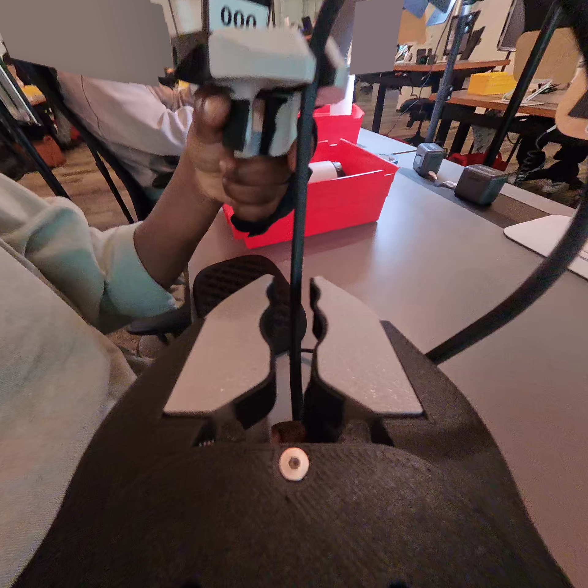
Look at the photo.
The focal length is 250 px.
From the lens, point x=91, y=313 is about 298 millimeters away.
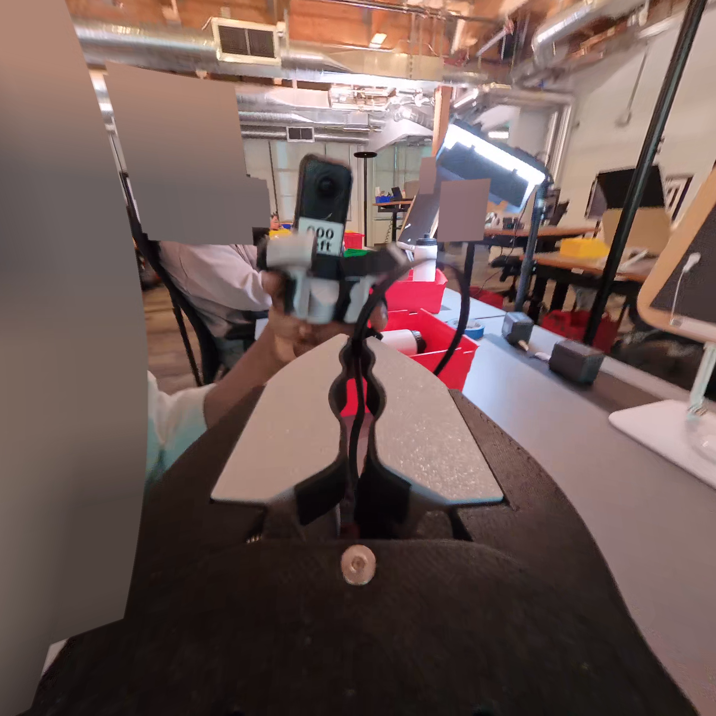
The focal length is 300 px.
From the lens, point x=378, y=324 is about 202 millimeters away.
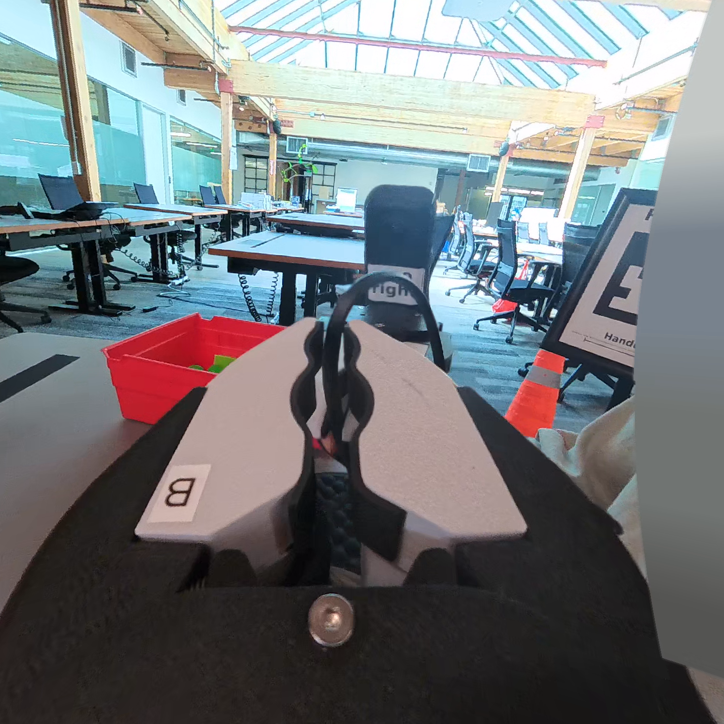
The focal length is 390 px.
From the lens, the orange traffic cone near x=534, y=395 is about 1514 millimeters away.
